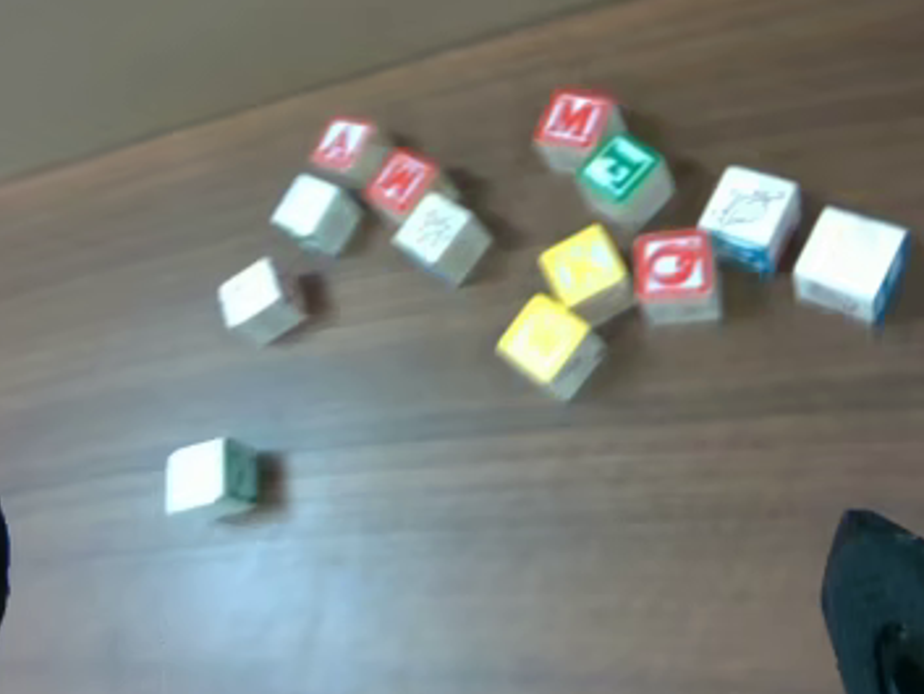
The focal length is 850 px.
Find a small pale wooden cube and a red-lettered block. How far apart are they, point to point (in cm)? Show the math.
Small pale wooden cube: pixel (443, 239), depth: about 40.6 cm
Red-lettered block: pixel (676, 284), depth: about 34.8 cm
Offset in the image plane: about 9.5 cm
Depth offset = 40.6 - 34.8 = 5.8 cm
Straight-line distance = sqrt(offset in the image plane^2 + depth offset^2) = sqrt(9.5^2 + 5.8^2) = 11.1 cm
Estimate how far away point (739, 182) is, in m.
0.354
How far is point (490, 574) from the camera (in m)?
0.358
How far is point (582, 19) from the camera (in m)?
0.467
